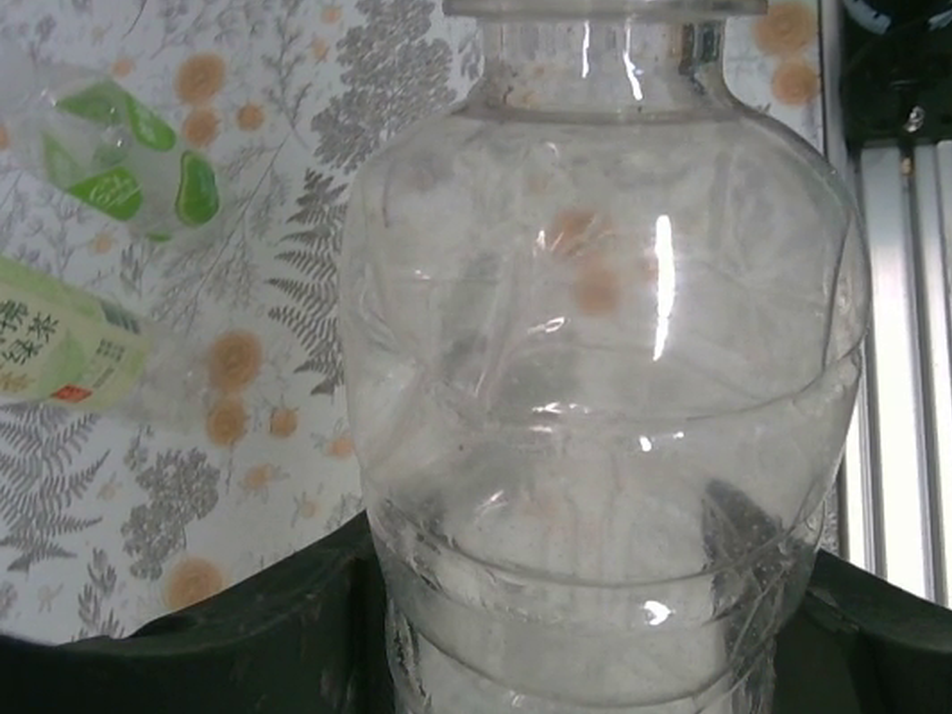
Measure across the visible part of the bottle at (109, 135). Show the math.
Actual size ~ 6.4 cm
Endpoints: (74, 196), (132, 97)
Size in the image = sqrt((132 - 74)**2 + (196 - 97)**2) = 115 px
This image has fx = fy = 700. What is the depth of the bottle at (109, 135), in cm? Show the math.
Distance = focal length * actual size / size in the image = 700 * 6.4 / 115 = 39.0 cm
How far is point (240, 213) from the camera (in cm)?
47.3
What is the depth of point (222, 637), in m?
0.07
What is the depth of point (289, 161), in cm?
47.5
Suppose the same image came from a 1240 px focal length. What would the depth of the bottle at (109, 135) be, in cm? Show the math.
Distance = focal length * actual size / size in the image = 1240 * 6.4 / 115 = 69.0 cm
